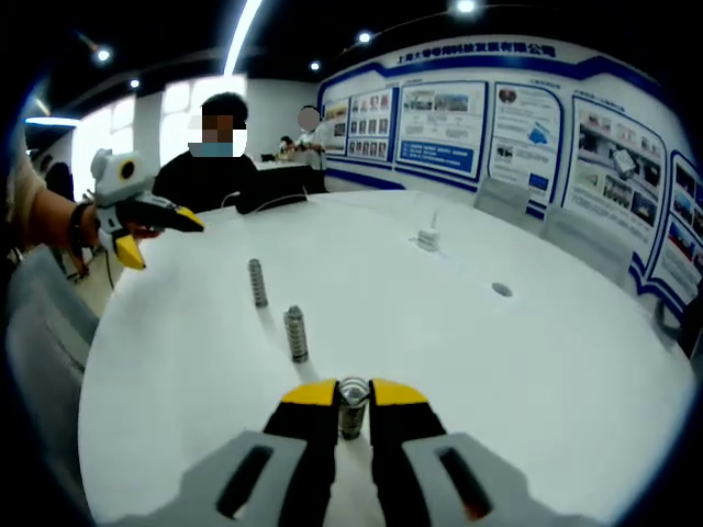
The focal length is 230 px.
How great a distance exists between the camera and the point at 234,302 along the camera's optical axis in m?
0.254

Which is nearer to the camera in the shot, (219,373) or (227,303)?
(219,373)

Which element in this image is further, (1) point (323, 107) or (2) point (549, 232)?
(1) point (323, 107)

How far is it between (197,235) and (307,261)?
0.303 m

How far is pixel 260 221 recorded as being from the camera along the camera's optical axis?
52.0 centimetres

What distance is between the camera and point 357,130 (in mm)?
3049

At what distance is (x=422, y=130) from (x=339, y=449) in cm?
275.8

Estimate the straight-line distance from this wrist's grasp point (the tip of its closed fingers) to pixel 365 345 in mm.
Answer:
92

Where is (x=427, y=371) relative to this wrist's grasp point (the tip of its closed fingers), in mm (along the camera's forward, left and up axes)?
(64, -63, -30)

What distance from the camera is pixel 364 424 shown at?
14.4 centimetres

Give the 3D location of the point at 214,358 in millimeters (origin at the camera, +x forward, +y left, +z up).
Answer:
(178, 133, -82)

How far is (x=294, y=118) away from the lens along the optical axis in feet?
12.443

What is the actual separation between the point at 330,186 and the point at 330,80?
2.214m

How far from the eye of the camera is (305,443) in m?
0.052

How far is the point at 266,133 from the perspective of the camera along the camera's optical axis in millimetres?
3665

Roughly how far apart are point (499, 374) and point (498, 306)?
0.129 m

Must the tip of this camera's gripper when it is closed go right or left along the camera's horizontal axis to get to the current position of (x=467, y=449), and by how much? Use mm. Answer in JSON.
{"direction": "right", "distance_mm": 28}

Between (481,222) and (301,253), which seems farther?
(481,222)

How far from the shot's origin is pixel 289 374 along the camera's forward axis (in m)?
0.178

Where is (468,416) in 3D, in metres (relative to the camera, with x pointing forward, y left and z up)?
(0.146, -0.093, -0.119)

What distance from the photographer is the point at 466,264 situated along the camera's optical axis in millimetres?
391

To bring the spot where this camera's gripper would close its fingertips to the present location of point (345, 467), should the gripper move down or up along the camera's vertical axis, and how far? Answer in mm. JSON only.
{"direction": "down", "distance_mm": 69}

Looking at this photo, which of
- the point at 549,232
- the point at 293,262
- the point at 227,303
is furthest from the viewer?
the point at 549,232

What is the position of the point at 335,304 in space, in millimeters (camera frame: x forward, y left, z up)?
(269, 23, -39)

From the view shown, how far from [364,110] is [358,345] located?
11.697ft

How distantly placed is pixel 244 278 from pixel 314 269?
0.343 ft

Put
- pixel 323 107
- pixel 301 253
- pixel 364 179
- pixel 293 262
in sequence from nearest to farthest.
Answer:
1. pixel 293 262
2. pixel 301 253
3. pixel 364 179
4. pixel 323 107
